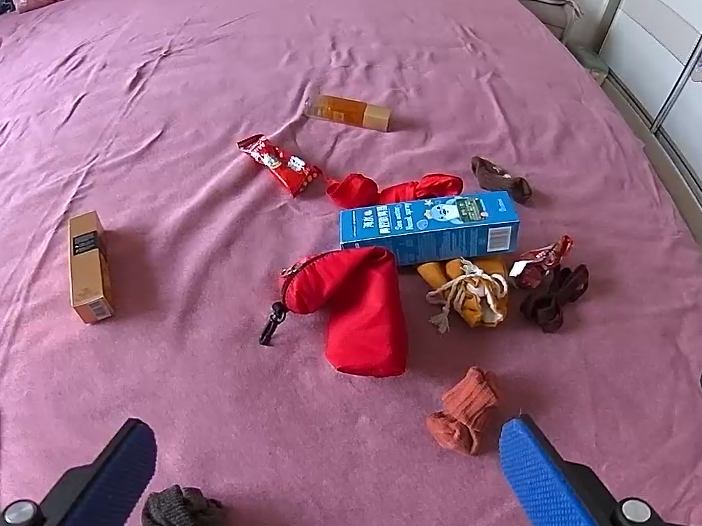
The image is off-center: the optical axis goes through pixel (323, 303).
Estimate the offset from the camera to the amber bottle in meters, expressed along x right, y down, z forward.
(0.032, -0.266, 0.558)
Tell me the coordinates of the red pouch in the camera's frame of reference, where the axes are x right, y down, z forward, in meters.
(0.029, 0.002, 0.366)
